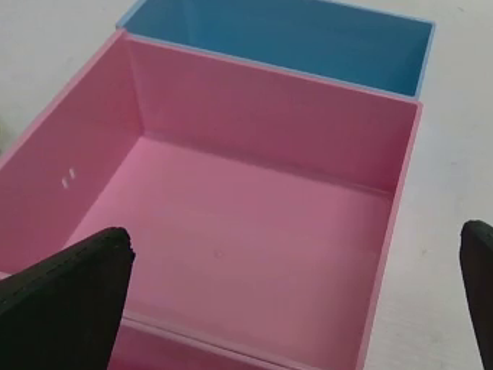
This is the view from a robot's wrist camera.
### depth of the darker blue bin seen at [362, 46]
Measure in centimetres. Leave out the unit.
35.7

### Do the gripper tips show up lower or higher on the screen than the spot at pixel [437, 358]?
higher

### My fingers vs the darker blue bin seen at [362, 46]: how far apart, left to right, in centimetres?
right: 3.6

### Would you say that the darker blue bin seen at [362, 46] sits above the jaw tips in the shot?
yes

